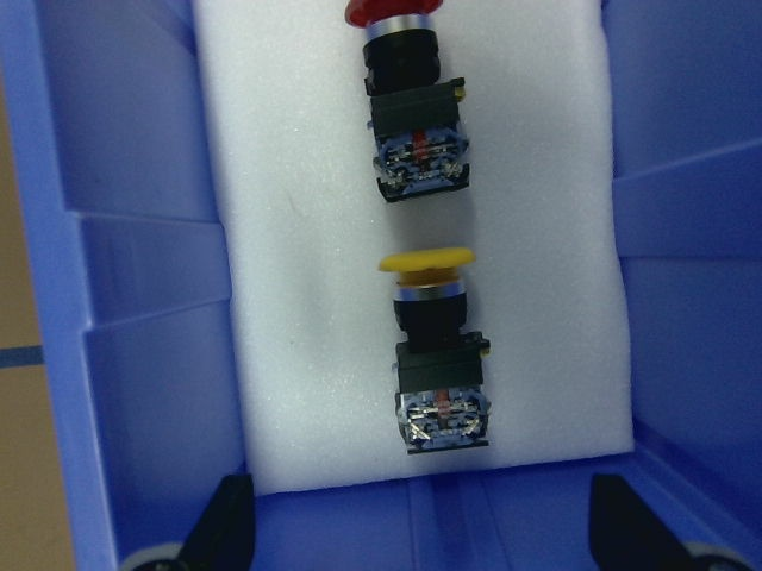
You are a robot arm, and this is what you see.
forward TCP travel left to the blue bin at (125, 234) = 0.7 cm.
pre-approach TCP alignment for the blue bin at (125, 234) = Left 8.7 cm, up 7.2 cm.
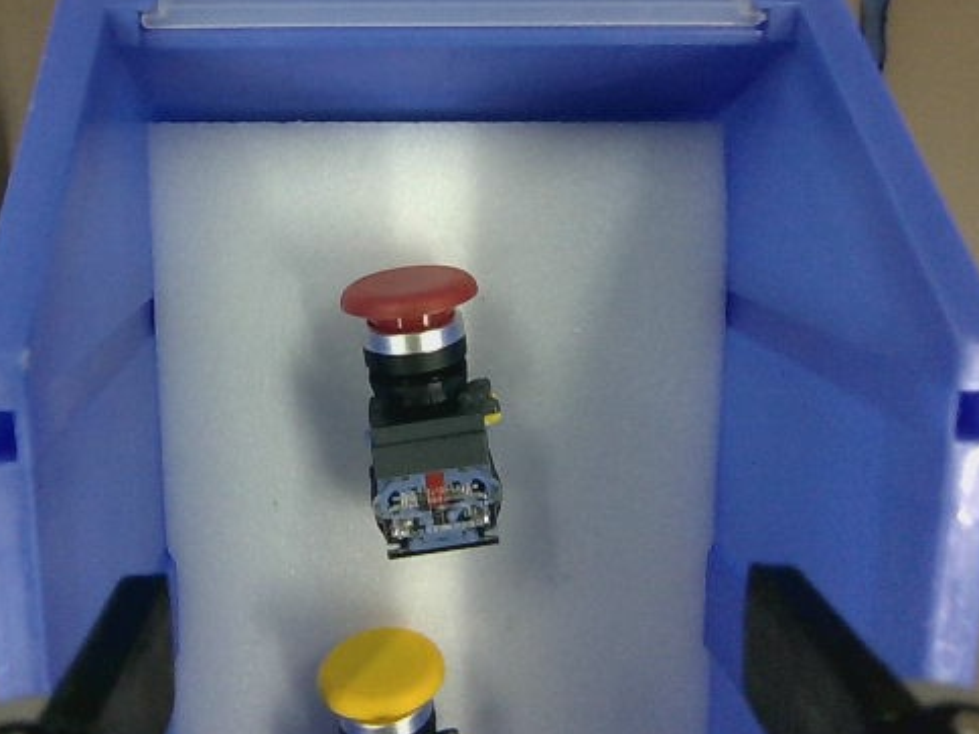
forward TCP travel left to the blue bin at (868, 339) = 5.7 cm.
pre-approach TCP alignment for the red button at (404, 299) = Left 0.6 cm, up 3.5 cm.
